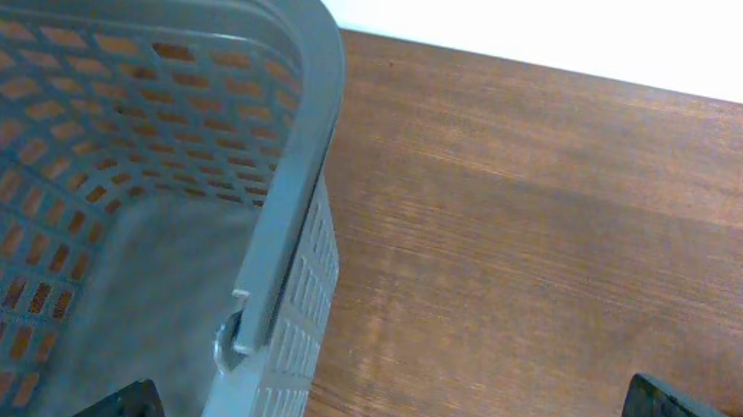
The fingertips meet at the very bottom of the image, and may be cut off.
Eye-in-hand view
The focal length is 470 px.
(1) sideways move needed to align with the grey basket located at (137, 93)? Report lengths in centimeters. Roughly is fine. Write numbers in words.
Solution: Left eighteen centimetres
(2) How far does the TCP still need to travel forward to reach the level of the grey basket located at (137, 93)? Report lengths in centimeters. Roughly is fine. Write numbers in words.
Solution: Twenty-six centimetres
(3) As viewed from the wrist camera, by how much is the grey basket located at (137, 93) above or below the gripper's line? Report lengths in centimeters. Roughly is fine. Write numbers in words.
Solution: Up two centimetres
